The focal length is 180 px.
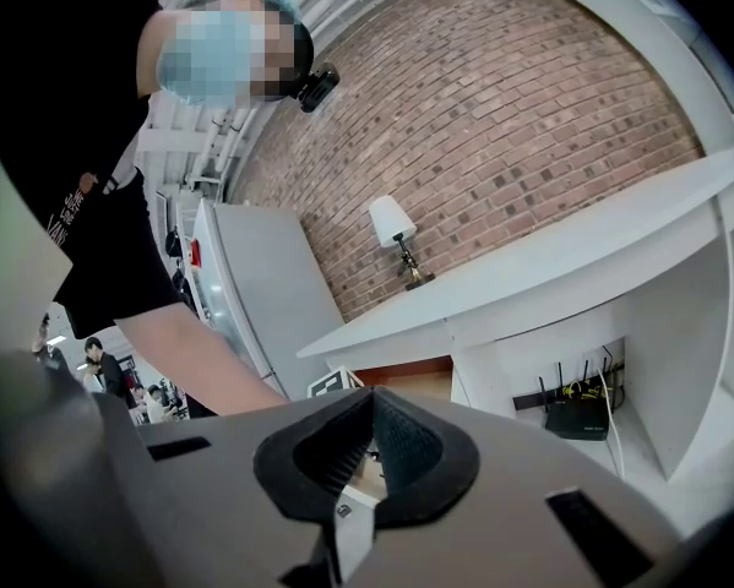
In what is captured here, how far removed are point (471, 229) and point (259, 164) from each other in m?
1.794

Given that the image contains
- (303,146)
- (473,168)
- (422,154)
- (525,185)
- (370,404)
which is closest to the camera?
(370,404)

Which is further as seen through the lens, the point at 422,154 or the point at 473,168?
the point at 422,154

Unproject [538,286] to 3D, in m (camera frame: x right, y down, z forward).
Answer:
(0.216, -0.010, 0.182)

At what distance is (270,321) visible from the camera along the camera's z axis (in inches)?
29.72

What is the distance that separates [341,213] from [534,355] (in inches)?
44.83

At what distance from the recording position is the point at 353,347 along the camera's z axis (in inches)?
15.41

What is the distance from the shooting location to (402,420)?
6.9cm

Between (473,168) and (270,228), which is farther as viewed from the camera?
(270,228)

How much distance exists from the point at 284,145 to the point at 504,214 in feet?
4.947

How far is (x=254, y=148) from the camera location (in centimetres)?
134.6

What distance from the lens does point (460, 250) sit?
2.322 ft

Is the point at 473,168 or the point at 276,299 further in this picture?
the point at 276,299

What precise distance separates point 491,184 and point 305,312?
1008 mm

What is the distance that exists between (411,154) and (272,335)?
1.005m

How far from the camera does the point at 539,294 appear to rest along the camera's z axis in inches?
7.20

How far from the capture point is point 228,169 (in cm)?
150.9

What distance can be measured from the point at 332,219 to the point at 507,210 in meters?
0.883

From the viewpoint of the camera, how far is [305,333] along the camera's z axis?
2.843ft

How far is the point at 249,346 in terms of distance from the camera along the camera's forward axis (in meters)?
0.650

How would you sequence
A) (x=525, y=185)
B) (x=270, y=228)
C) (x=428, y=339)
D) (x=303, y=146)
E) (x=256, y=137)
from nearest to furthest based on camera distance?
(x=428, y=339) < (x=525, y=185) < (x=270, y=228) < (x=303, y=146) < (x=256, y=137)

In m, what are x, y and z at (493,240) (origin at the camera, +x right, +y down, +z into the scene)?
(0.495, -0.210, 0.625)

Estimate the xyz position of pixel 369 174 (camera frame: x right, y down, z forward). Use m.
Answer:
(0.010, -0.603, 0.836)
